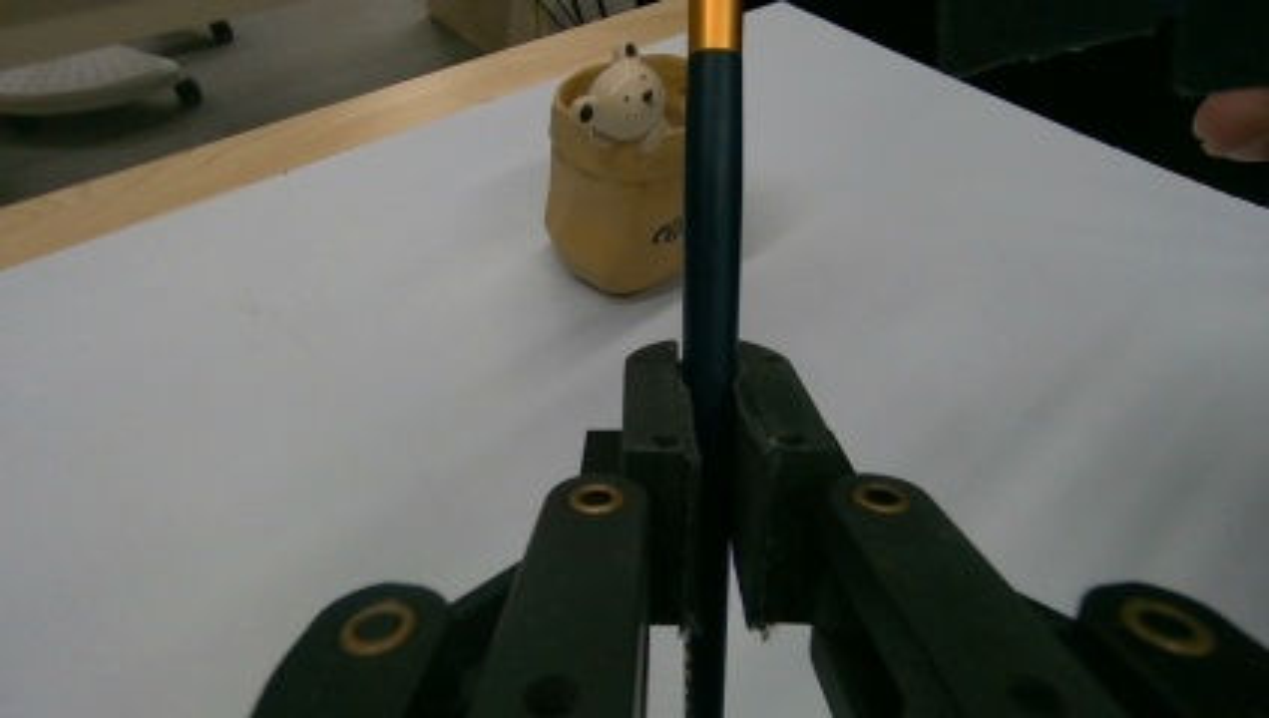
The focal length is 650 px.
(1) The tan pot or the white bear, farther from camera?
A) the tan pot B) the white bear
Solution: A
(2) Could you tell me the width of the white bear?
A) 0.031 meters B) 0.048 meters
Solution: A
